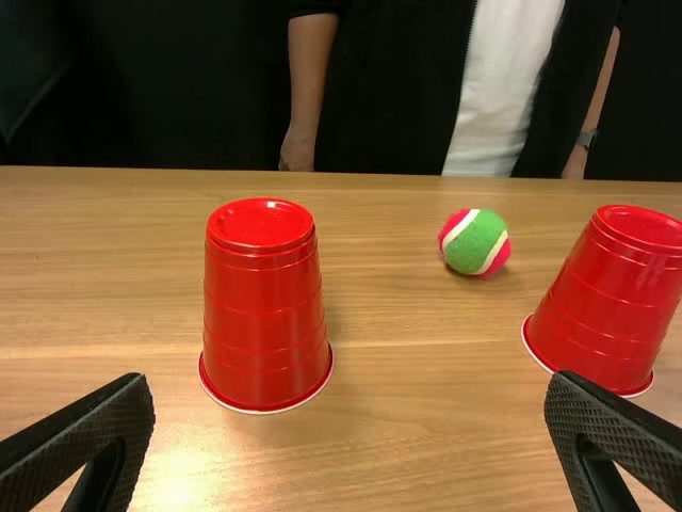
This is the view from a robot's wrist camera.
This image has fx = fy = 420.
[request] Distance of point (455, 458) from the lens?
[reply] Depth: 25 centimeters.
[request] Distance of point (318, 211) from the lens?
[reply] Depth: 50 centimeters.
[request] Distance of point (295, 408) from the lens?
[reply] Depth: 27 centimeters.
[request] Distance of point (58, 264) from the lens?
[reply] Depth: 38 centimeters.
[request] Distance of point (374, 421) from the lens?
[reply] Depth: 26 centimeters.
[request] Distance of point (498, 242) from the lens?
[reply] Depth: 37 centimeters.
[request] Distance of point (312, 144) from the lens?
[reply] Depth: 64 centimeters.
